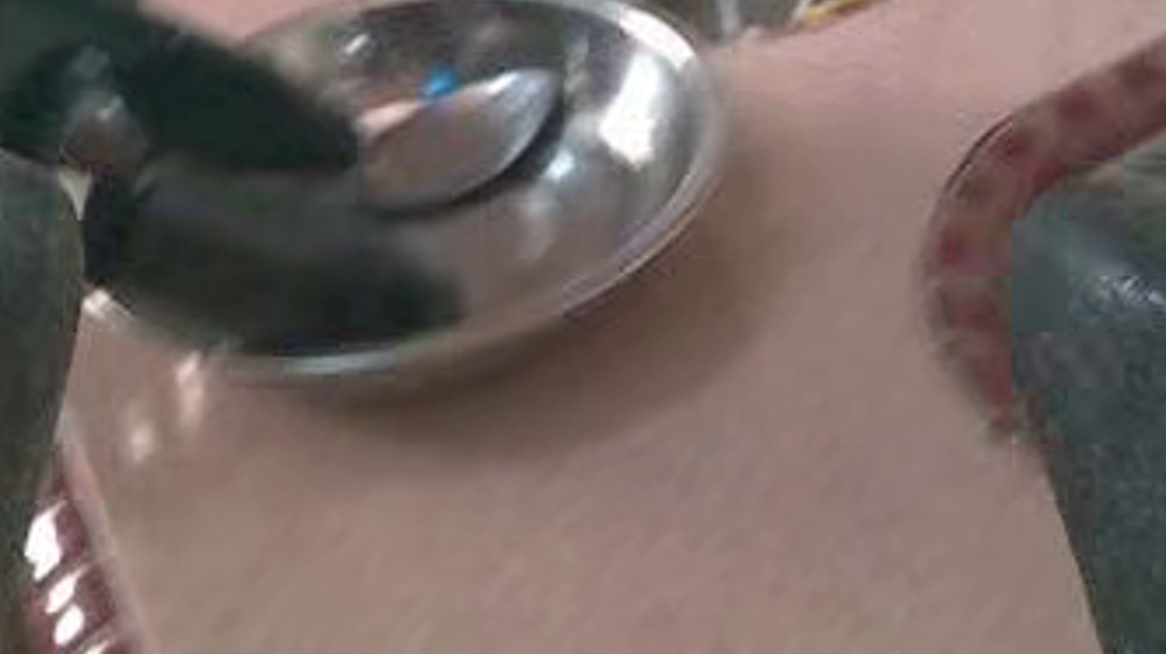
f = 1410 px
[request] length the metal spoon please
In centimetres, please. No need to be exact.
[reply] 5 cm
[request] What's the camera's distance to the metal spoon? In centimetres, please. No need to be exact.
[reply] 33 cm
